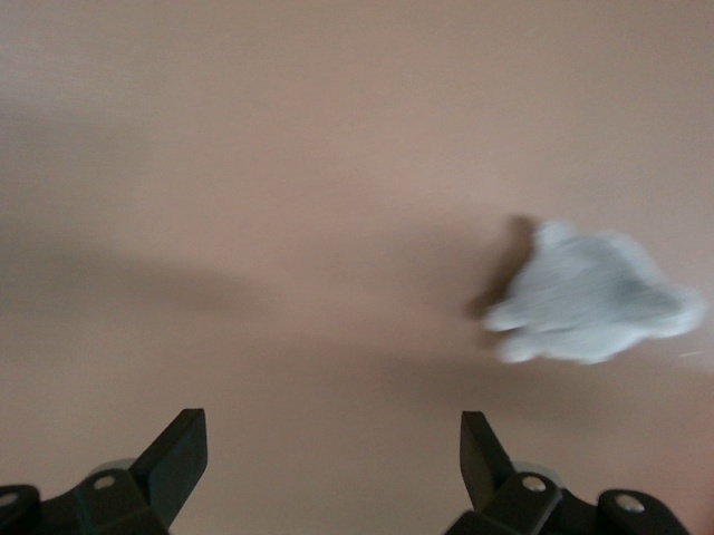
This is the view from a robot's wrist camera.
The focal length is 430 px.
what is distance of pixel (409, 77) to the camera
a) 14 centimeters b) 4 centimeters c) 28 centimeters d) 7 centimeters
c
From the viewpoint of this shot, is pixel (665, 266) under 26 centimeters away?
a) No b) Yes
a
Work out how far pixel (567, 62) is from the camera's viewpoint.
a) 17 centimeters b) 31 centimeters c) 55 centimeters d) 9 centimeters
b
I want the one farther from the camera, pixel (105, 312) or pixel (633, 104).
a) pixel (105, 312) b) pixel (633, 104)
b
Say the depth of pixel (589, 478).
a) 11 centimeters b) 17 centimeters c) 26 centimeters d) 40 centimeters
d
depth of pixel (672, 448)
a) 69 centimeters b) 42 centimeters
b
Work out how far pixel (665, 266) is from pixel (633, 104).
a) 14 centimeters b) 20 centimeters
a
